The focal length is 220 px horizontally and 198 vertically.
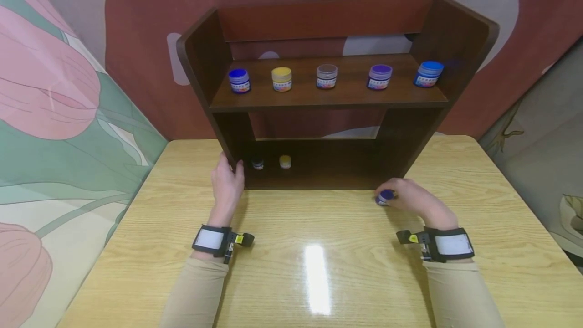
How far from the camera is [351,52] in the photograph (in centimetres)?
47.2

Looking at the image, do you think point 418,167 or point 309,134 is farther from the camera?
point 309,134

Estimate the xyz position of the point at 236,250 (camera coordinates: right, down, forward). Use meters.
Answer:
(-0.120, 0.215, 0.484)

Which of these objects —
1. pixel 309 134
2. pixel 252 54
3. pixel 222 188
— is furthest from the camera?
pixel 309 134

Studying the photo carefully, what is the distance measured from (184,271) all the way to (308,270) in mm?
234

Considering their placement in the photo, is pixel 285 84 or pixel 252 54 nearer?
pixel 285 84

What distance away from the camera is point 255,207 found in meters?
0.549

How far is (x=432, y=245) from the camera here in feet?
1.216

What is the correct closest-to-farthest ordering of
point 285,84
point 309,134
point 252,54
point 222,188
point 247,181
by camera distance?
point 285,84, point 222,188, point 252,54, point 247,181, point 309,134

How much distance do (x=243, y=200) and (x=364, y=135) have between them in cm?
44.6

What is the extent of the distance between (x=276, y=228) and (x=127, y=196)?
1.402 ft

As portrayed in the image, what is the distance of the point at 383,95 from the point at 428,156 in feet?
1.255

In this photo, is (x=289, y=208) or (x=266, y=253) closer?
(x=266, y=253)

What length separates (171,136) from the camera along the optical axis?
0.734m

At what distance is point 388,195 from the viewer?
1.661 ft

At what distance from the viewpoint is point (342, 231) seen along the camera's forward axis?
0.491 meters

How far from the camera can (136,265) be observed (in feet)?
1.565

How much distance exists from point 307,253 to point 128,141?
1.868 ft

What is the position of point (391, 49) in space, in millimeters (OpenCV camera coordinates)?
(220, -273, 463)

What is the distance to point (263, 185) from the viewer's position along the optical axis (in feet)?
1.951

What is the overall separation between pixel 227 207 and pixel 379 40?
0.495 meters

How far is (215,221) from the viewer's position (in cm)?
42.1

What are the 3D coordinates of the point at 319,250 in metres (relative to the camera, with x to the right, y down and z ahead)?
(0.064, 0.208, 0.466)
